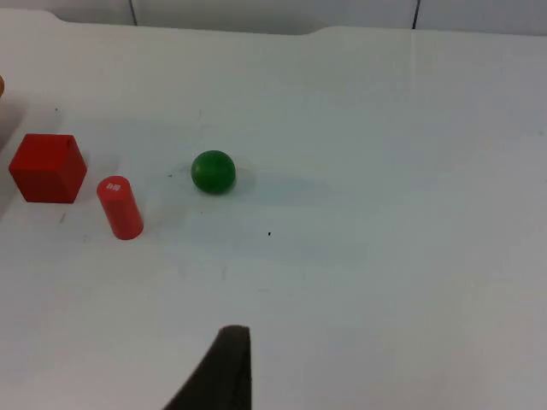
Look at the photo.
<question>Of the two, the point at <497, 215> and the point at <107, 71>, which is closest to the camera?</question>
<answer>I'd say the point at <497, 215>.</answer>
<question>Could you estimate how far the cube at <48, 167> is from the camera?</question>
<answer>Approximately 49.4 cm.</answer>
<question>What depth does the camera see the point at <90, 262> at?</question>
<answer>Around 48.4 cm.</answer>
<question>Give the depth of the point at <79, 213> relative to the camera.</question>
<answer>Somewhere near 52.3 cm.</answer>
<question>Is the gap between the camera and the point at <321, 144> smaller than 130 cm? Return a boolean.</question>
<answer>true</answer>
<question>Depth reading at the point at <418, 357>?</question>
<answer>The depth is 41.6 cm.</answer>
<question>How far does the point at <498, 275> lie from the point of view of this shot?</question>
<answer>46.5 cm, roughly.</answer>
